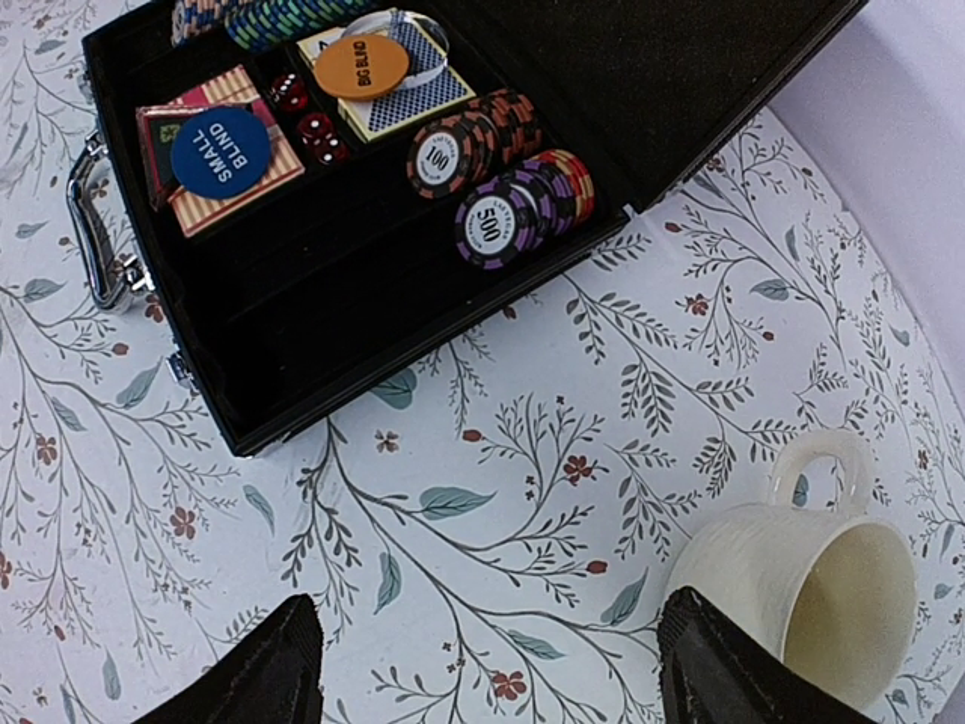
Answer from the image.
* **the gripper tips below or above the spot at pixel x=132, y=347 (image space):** below
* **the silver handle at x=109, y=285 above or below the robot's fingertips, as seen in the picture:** above
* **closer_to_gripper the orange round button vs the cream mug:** the cream mug
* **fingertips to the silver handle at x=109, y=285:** 9.5 inches
